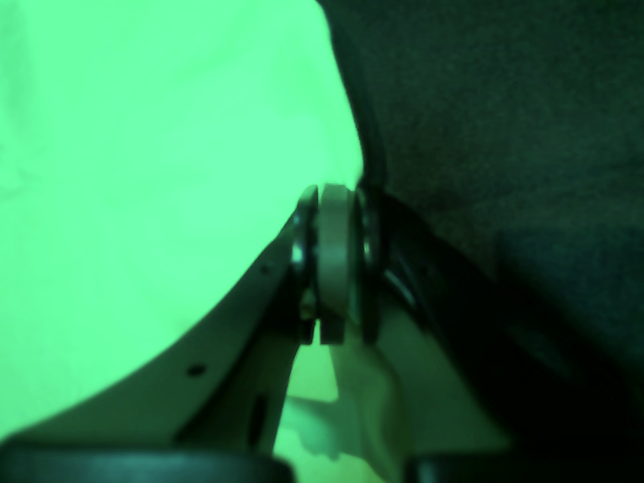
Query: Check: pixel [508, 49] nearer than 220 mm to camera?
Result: yes
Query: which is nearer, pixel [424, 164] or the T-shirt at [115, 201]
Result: pixel [424, 164]
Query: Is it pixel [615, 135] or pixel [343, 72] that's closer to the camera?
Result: pixel [615, 135]
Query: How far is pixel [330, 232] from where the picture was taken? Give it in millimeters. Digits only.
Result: 92
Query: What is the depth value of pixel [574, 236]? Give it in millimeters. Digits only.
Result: 89
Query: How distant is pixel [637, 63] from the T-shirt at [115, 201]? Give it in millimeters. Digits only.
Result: 188
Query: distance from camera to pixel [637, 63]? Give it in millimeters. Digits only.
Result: 80
